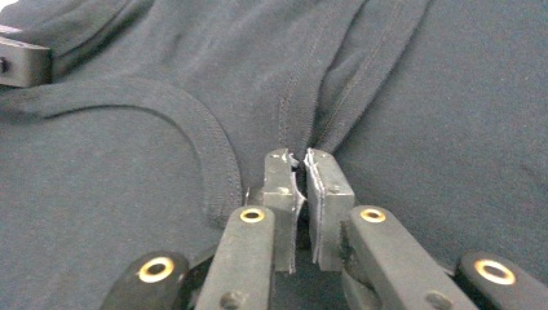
Is the separation between point (49, 123) and the camera under 0.07 m?
[A] No
[B] Yes
[A]
Along the viewing direction, how far away is point (341, 13)?
[A] 0.311 m
[B] 0.158 m
[C] 0.613 m
[B]
For this image, determine the depth of point (61, 288).
[A] 0.175 m
[B] 0.054 m
[C] 0.097 m
[D] 0.030 m
[C]
For this image, determine the depth of point (465, 65).
[A] 0.113 m
[B] 0.066 m
[A]
what is distance of point (70, 120) to the camera
[A] 0.094 m
[B] 0.158 m
[B]
In three-dimensional space, how far apart are point (62, 23) and point (341, 13)?
[A] 0.186 m
[B] 0.098 m
[A]
